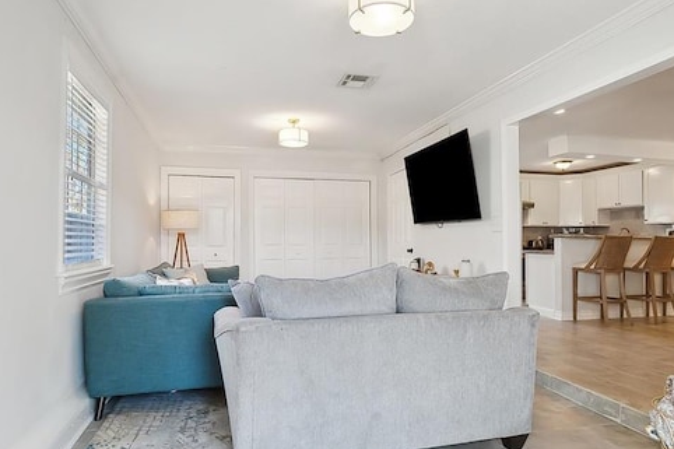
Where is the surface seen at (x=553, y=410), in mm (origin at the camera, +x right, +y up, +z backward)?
(1355, -1170, -2851)

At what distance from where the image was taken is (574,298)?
17.7 feet

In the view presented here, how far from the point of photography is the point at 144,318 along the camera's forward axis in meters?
2.64

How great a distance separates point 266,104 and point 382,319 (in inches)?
120

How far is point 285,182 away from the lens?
6.80m

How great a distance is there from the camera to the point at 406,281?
2.14 metres

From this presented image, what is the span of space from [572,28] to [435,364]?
2332mm

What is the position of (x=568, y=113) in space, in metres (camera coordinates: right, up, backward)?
(2.42, 1.15, -4.77)

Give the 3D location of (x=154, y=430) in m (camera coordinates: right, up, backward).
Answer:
(-1.02, -1.15, -2.49)

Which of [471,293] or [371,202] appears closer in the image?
[471,293]

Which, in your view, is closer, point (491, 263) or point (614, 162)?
point (491, 263)

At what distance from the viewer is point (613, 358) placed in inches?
143

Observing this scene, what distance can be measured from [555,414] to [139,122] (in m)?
4.55

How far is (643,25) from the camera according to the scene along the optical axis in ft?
8.80

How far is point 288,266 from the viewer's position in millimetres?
6756

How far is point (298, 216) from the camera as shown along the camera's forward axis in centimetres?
681

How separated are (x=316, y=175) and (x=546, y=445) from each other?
5.15 meters

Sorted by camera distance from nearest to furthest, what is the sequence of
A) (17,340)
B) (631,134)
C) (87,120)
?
(17,340) < (87,120) < (631,134)

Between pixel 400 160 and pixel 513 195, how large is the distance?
2576 mm

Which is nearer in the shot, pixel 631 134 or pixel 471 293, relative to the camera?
pixel 471 293

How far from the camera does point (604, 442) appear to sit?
2.39 m

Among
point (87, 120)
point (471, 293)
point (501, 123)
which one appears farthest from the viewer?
point (501, 123)

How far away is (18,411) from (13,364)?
8.5 inches
